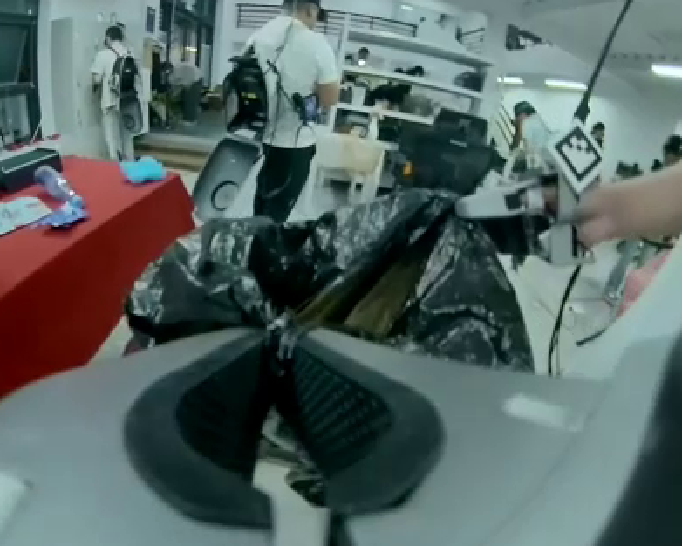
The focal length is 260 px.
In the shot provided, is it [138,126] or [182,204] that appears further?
[138,126]

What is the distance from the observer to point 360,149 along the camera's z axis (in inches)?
82.32

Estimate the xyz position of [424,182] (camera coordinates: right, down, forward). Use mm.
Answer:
(550, -549, 1633)

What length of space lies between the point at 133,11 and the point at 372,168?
14.030ft

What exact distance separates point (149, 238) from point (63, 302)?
0.34 m

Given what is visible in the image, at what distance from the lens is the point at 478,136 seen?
4.408 ft

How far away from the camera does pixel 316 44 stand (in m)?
0.90

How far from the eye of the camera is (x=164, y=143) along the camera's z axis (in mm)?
2735

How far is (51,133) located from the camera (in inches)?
59.73

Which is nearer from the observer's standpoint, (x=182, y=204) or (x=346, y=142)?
(x=182, y=204)

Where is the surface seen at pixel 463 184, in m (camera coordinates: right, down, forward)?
(0.764, -0.501, 1.549)

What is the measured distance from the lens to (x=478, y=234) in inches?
12.03

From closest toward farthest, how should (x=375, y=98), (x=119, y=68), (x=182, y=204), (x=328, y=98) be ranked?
(x=182, y=204), (x=328, y=98), (x=119, y=68), (x=375, y=98)

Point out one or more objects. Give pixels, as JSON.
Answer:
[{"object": "bag", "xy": [407, 276]}]

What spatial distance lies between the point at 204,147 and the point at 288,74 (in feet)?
8.66

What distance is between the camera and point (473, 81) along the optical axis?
2734 mm

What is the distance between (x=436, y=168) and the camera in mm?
1522

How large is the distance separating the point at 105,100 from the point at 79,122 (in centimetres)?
44.7
